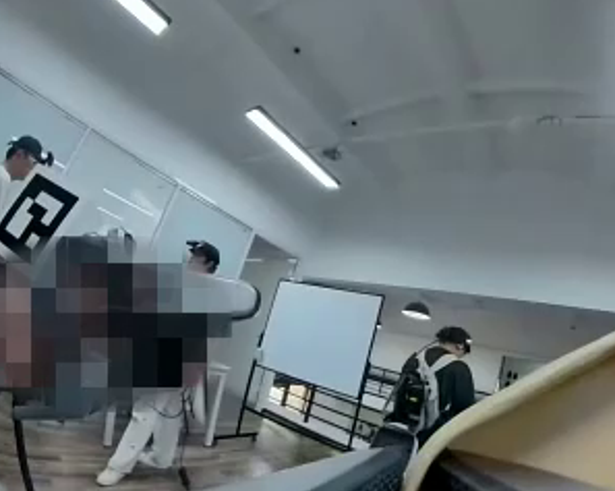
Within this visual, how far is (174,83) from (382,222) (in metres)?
3.176

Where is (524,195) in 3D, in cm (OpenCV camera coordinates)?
(254.6, -71.0, 320.2)

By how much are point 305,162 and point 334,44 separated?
1.195 m

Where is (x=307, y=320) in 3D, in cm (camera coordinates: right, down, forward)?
(-1.8, 71.2, 304.6)

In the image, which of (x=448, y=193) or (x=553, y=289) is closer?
(x=553, y=289)

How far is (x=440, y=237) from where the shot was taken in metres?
3.732

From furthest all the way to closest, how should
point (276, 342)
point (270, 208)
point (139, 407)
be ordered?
point (270, 208)
point (276, 342)
point (139, 407)

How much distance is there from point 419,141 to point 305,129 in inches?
57.82

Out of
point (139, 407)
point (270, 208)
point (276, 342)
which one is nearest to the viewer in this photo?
point (139, 407)

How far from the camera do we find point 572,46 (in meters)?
1.744

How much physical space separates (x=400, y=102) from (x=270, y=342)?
9.472ft

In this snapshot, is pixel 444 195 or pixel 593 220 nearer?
pixel 593 220

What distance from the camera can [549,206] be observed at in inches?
116.38

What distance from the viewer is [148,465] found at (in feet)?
6.769

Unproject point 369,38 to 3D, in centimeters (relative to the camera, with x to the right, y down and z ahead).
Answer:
(44.9, -193.8, 273.3)

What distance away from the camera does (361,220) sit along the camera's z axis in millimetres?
4664

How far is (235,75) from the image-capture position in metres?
3.675

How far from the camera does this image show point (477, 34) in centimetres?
217.2

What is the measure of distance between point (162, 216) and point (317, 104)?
2.144 m

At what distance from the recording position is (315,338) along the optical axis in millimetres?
2893

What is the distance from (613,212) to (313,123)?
3.762 metres

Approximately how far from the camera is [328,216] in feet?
16.874

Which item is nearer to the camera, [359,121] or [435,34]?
[435,34]
